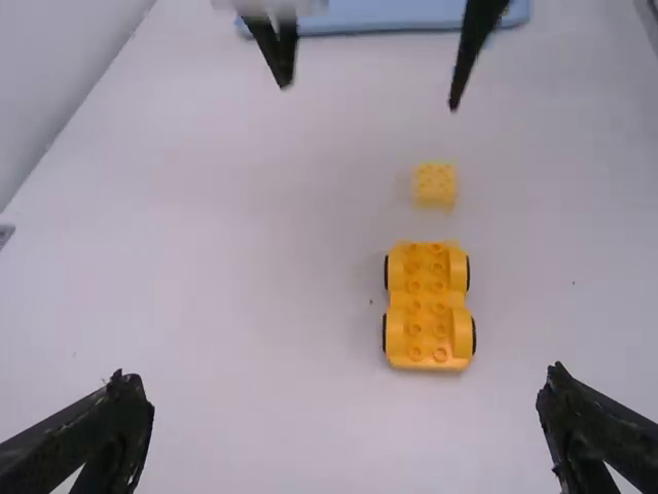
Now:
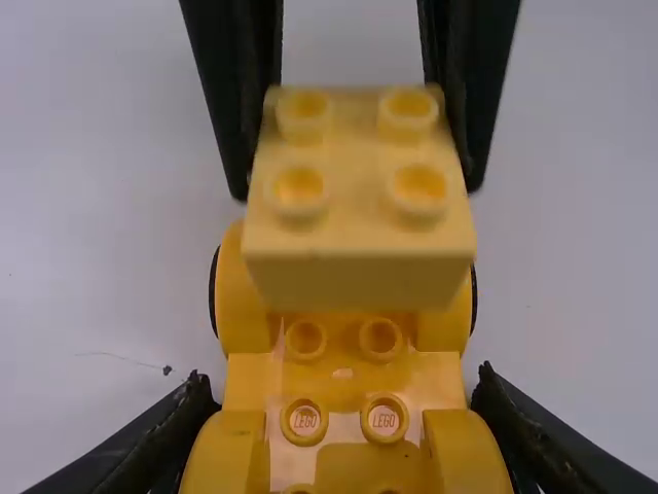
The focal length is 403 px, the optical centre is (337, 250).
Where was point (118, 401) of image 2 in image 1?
[357, 316]
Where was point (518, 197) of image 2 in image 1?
[508, 241]
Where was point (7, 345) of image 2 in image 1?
[313, 297]
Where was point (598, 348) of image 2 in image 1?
[533, 301]
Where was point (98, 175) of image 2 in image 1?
[328, 232]
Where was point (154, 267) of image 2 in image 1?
[360, 270]
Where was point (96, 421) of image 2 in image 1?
[351, 322]
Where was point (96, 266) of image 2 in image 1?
[337, 270]
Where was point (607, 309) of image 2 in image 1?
[539, 287]
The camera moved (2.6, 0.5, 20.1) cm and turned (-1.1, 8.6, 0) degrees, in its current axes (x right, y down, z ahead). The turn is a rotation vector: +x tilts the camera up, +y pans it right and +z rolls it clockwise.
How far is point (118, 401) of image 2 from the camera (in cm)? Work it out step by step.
Match in image 1: (357, 316)
Lens distortion: small
Corrected for the turn = (357, 316) rotated by (1.1, -8.6, 0) degrees = (296, 308)
Shift in x = 296 - 118 = 178 px
Pixels from centre = 296 - 337 = -41 px
Depth = (focal length * move right - pixels from centre * move ahead) / shift = (403 * 2.6 - (-41) * 20.1) / 178 = (1047.8 - (-824.1)) / 178 = 1871.9 / 178 = 10.5 cm
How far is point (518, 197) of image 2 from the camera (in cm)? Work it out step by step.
Match in image 1: (508, 241)
Lens distortion: small
Corrected for the turn = (508, 241) rotated by (1.1, -8.6, 0) degrees = (440, 234)
Shift in x = 440 - 518 = -78 px
Pixels from centre = 440 - 337 = 103 px
Depth = (focal length * move right - pixels from centre * move ahead) / shift = (403 * 2.6 - 103 * 20.1) / (-78) = (1047.8 - 2070.3) / (-78) = -1022.5 / (-78) = 13.1 cm
